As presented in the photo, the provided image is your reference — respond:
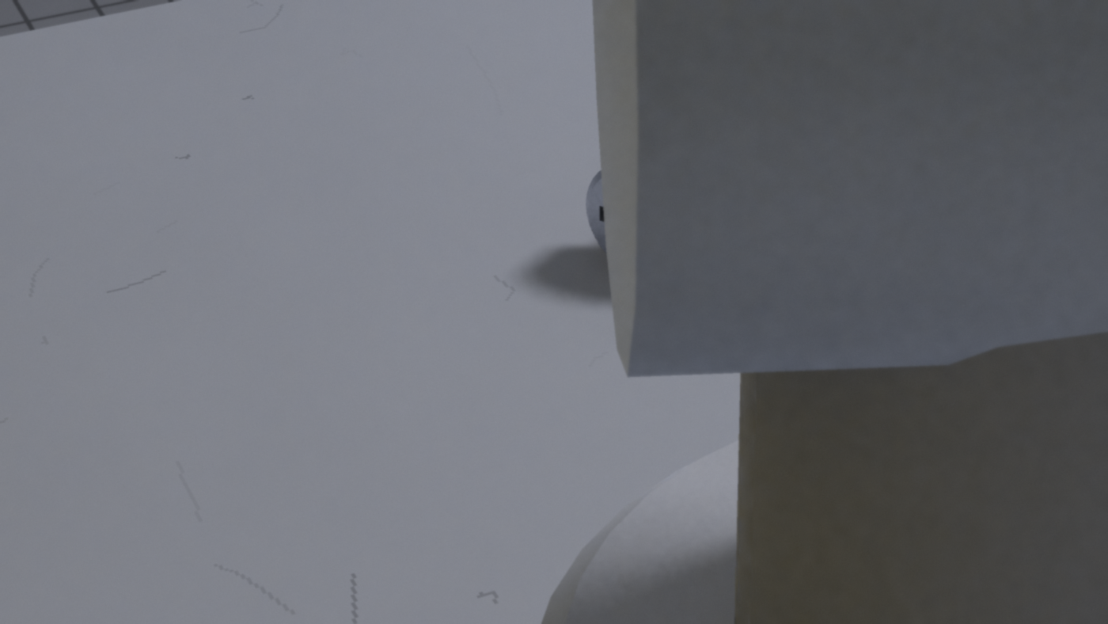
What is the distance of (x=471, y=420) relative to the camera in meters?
0.40

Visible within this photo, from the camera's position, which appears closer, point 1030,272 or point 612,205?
point 1030,272

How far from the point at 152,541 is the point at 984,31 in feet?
0.68

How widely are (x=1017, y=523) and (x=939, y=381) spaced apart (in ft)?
0.06

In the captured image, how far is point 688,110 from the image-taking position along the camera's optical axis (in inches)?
7.92

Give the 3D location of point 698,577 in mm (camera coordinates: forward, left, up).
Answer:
(309, -18, -33)

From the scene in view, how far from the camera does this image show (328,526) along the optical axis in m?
0.38

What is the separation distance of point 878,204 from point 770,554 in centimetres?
7.1

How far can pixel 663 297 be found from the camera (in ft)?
0.71

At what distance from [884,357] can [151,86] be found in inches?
11.53

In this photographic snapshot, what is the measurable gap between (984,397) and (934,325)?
0.01 m

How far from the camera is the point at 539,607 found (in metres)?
0.36

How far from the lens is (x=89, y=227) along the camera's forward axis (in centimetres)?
45.3

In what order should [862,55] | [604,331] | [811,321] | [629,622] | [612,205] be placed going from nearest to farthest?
[862,55]
[811,321]
[612,205]
[629,622]
[604,331]

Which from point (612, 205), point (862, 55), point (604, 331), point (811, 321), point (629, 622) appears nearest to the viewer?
point (862, 55)

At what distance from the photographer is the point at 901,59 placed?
0.657ft

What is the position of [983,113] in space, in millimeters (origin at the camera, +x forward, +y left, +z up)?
(202, -35, 16)

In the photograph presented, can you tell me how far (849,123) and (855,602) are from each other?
0.237ft

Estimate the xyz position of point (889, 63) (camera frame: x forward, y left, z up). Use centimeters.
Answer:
(20.0, -2.7, 2.0)

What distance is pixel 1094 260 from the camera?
0.21 meters

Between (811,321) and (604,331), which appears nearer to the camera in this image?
(811,321)

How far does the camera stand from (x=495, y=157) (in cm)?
47.1

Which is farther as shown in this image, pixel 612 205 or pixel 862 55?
pixel 612 205
